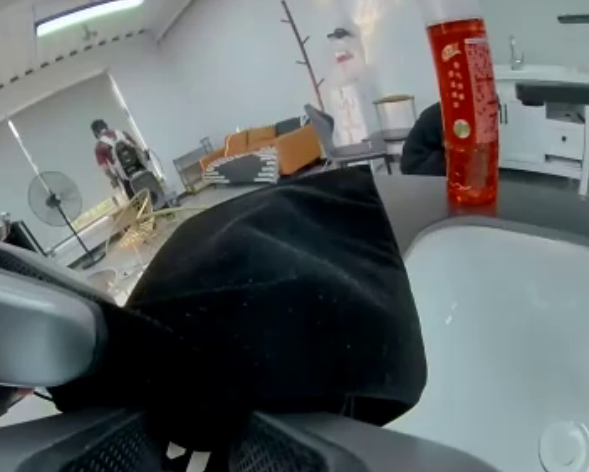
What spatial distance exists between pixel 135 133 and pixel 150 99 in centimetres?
64.7

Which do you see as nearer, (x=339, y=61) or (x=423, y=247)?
(x=423, y=247)

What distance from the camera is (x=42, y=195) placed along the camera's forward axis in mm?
2196

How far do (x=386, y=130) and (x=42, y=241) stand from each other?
4581 millimetres

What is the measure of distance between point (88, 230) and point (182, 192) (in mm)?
1752

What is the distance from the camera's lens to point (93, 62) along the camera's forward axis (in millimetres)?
2786

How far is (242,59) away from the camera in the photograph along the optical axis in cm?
302.8

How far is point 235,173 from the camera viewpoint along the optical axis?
337.2cm

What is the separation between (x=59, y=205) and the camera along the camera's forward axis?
236.5 cm

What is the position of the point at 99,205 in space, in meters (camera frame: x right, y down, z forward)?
(-3.003, -0.591, 3.233)

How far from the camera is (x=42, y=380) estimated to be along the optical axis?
35mm

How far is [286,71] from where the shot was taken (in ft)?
9.409

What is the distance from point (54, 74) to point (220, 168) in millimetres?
2999

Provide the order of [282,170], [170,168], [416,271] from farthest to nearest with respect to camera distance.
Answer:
[170,168]
[282,170]
[416,271]

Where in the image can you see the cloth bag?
(284, 288)

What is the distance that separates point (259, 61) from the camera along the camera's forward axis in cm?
294.3

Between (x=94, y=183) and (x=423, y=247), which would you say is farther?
(x=94, y=183)

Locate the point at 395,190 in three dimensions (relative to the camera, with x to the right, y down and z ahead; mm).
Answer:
(138, -62, 364)
